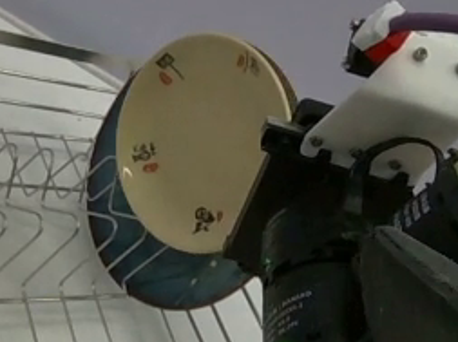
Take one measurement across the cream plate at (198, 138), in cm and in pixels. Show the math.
True size ≈ 14.8 cm
Opposite edges: (145, 225), (241, 41)
Apparent size = √((241 − 145)² + (225 − 41)²) = 208 px
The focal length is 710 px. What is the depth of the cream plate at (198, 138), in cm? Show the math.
Depth = focal length × true size / apparent size = 710 × 14.8 / 208 = 50.5 cm
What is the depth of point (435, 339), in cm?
10.8
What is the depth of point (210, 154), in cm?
50.4
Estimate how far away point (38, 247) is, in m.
0.567
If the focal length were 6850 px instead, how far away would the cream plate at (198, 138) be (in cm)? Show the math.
Depth = focal length × true size / apparent size = 6850 × 14.8 / 208 = 487.4 cm
